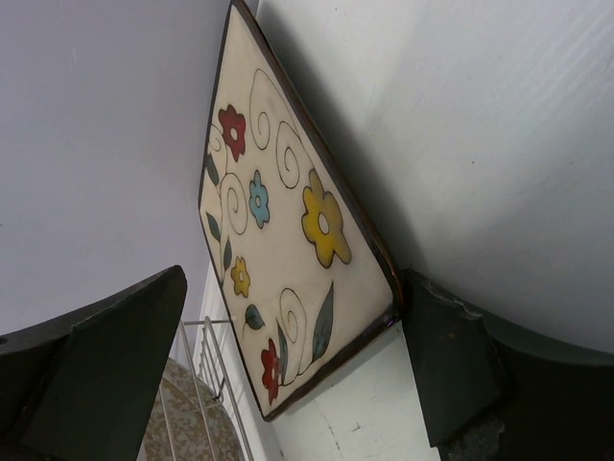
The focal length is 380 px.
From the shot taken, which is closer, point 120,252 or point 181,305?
point 181,305

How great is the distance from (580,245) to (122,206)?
350 millimetres

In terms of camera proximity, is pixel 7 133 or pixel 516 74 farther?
pixel 7 133

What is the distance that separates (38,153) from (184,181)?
11.3cm

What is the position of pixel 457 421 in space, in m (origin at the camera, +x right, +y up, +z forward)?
(0.037, -0.046, 0.092)

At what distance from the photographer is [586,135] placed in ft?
0.29

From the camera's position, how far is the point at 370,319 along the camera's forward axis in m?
0.15

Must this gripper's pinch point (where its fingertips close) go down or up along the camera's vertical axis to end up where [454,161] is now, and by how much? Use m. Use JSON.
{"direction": "up", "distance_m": 0.041}

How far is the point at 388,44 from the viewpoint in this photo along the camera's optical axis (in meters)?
0.14

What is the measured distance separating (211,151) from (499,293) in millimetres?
255

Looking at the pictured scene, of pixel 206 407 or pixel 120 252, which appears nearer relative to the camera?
pixel 206 407

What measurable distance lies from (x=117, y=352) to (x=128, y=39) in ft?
0.72

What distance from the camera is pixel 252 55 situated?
21.6cm

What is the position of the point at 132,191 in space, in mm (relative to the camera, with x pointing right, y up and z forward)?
(-157, 40, 336)

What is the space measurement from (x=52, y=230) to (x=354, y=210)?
314 mm

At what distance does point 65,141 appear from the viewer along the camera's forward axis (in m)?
0.27

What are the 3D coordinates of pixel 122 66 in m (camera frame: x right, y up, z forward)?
(-0.123, 0.113, 0.248)

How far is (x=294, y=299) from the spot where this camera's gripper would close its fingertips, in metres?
0.08

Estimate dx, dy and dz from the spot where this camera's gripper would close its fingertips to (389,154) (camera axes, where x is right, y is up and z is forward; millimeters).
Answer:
(39, 49, 0)

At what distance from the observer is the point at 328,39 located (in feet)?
0.58

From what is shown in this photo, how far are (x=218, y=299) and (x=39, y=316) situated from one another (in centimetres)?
20.4

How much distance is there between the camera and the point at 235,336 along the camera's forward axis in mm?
313

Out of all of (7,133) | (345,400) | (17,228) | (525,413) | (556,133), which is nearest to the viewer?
(525,413)

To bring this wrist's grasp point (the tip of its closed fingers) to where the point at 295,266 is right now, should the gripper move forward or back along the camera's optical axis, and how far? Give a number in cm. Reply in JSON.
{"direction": "forward", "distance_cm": 6.8}

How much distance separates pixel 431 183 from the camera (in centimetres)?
13.3

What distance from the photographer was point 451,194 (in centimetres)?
12.6

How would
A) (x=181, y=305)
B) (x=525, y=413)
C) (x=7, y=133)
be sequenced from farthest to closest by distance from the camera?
(x=7, y=133)
(x=181, y=305)
(x=525, y=413)
